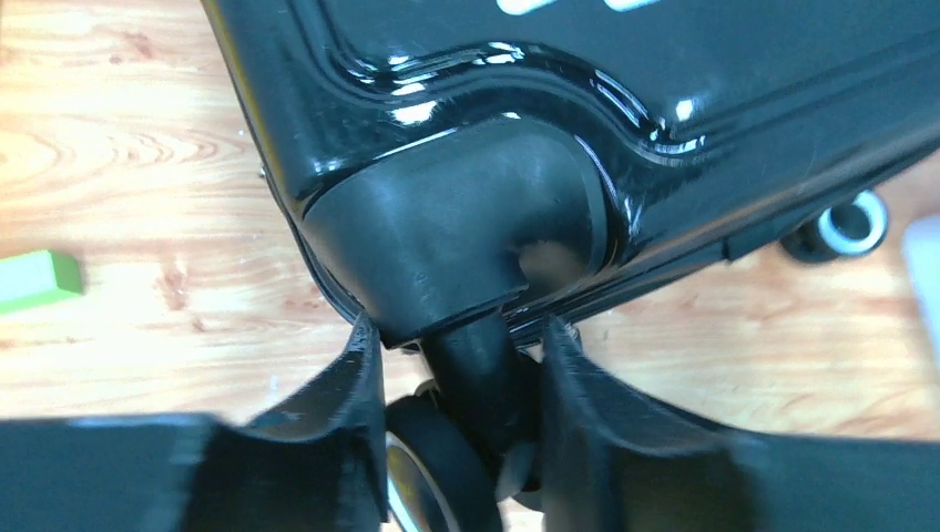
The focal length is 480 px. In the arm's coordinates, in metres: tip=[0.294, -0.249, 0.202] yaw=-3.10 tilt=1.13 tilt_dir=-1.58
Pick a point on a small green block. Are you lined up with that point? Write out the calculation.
Small green block: pixel (34, 278)
Where the gripper would land if lowered straight down: (474, 327)
Error right in the image ~ -0.247 m
Error up in the image ~ 0.039 m
Image right, in the arm's axes = (cos(yaw), sin(yaw)) = (cos(-3.10), sin(-3.10)) = (-0.999, -0.042)
Image up, in the arm's axes = (-sin(yaw), cos(yaw)) = (0.042, -0.999)
Move = error right * image right + error up * image up = -0.247 * (-0.999, -0.042) + 0.039 * (0.042, -0.999) = (0.248, -0.029) m
New position = tip + move = (0.294, -0.249) + (0.248, -0.029) = (0.542, -0.278) m
Distance to move = sqrt(0.248**2 + (-0.029)**2) = 0.250 m
Lined up (within 0.02 m)? 0.250 >= 0.02, so no
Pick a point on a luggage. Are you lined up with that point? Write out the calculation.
Luggage: pixel (466, 133)
Where the gripper would land if lowered straight down: (474, 327)
Error right in the image ~ -0.008 m
Error up in the image ~ 0.043 m
Image right, in the arm's axes = (cos(yaw), sin(yaw)) = (cos(-3.10), sin(-3.10)) = (-0.999, -0.042)
Image up, in the arm's axes = (-sin(yaw), cos(yaw)) = (0.042, -0.999)
Move = error right * image right + error up * image up = -0.008 * (-0.999, -0.042) + 0.043 * (0.042, -0.999) = (0.010, -0.043) m
New position = tip + move = (0.294, -0.249) + (0.010, -0.043) = (0.304, -0.292) m
Distance to move = sqrt(0.010**2 + (-0.043)**2) = 0.044 m
Lined up (within 0.02 m)? 0.044 >= 0.02, so no
